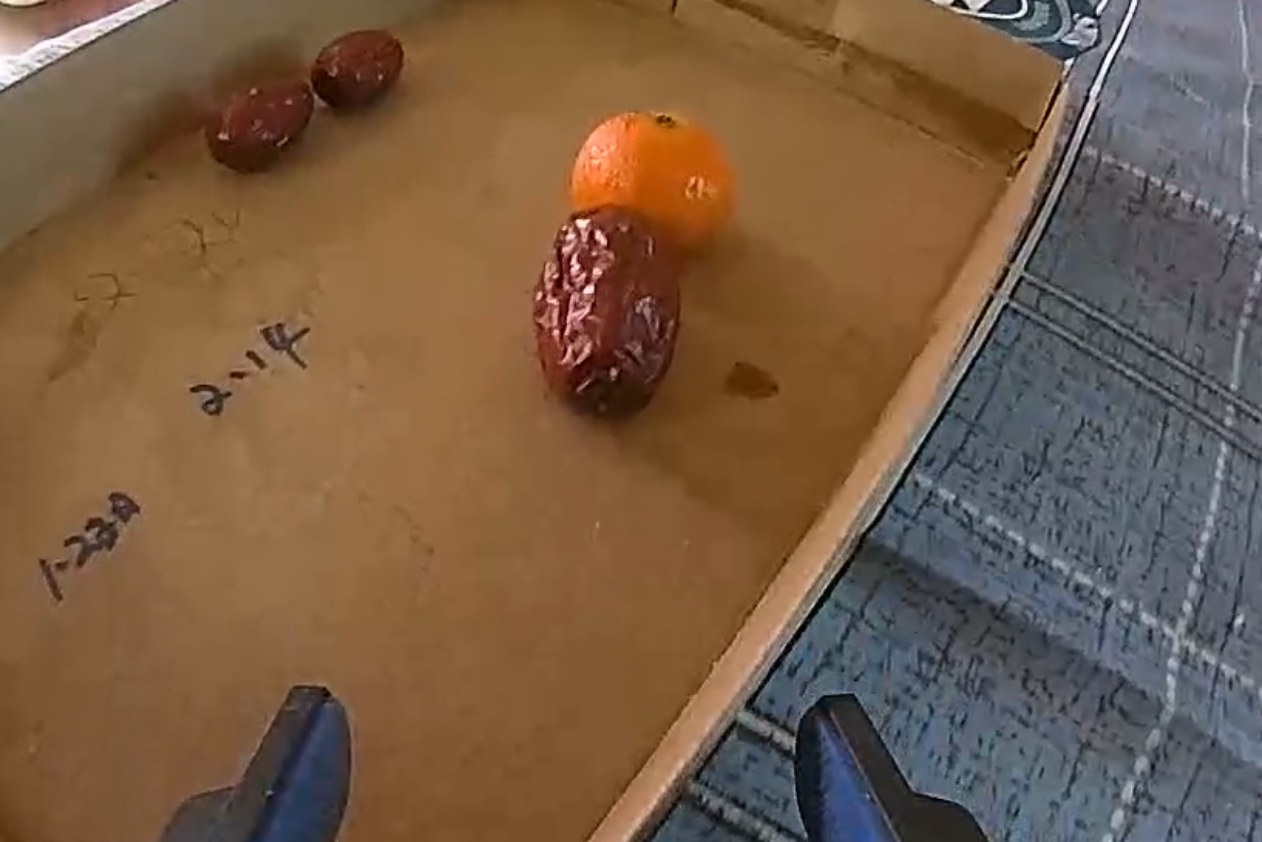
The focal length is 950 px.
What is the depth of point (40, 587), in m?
0.147
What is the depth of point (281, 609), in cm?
14.9
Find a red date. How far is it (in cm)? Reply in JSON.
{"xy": [603, 312], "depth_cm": 17.1}
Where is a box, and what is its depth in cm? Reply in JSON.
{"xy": [88, 437], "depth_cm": 16.7}
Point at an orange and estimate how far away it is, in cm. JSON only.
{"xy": [663, 166], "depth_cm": 19.5}
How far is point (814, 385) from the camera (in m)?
0.191
